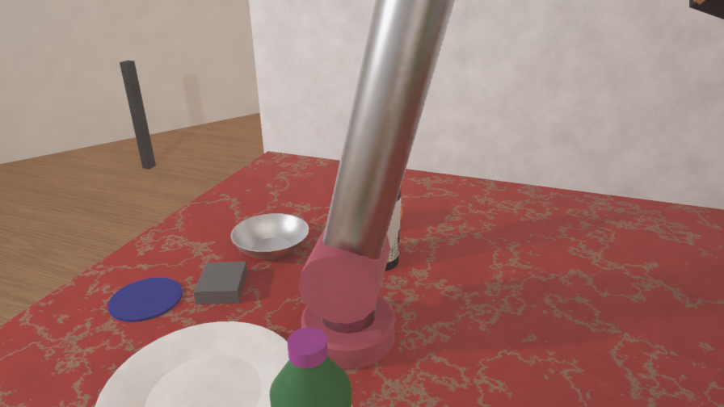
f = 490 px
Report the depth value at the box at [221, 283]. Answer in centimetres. roughly 67.7 cm
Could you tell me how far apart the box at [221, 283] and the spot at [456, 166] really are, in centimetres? roughly 58.8 cm
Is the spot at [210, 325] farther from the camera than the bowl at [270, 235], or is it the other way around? the bowl at [270, 235]
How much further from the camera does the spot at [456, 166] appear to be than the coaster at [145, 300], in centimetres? roughly 39.1 cm
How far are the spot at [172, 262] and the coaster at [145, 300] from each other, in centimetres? roughly 10.1 cm
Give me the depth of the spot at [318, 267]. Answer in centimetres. roughly 51.4 cm
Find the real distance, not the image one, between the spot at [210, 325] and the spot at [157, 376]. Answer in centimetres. roughly 8.5 cm
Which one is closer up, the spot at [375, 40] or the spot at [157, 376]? the spot at [375, 40]
